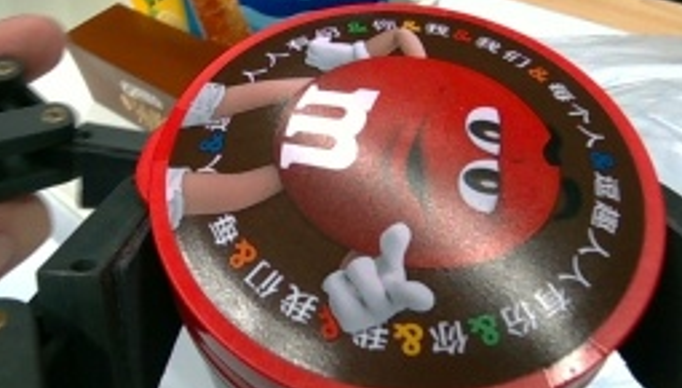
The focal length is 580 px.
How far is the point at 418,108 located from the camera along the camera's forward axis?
84 millimetres

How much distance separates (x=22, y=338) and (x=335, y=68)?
0.181 ft

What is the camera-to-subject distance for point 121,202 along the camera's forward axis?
83 millimetres

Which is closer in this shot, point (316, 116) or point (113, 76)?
point (316, 116)

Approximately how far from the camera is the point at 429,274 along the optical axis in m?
0.07

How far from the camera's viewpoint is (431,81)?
88mm

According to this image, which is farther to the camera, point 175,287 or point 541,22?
point 541,22

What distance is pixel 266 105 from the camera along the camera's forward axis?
85 millimetres

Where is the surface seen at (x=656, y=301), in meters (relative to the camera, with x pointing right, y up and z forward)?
(0.044, -0.015, 0.082)

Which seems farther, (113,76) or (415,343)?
(113,76)

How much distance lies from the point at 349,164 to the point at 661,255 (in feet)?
0.13

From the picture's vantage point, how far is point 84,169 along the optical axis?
0.449ft

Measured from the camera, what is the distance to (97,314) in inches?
2.69

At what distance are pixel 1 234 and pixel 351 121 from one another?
9.8cm

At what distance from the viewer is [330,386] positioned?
62 mm

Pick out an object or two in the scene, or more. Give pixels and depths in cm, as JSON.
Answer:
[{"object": "can", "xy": [397, 210], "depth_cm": 7.4}]

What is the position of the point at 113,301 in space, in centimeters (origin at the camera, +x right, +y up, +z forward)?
(-2.7, -1.3, 7.0)
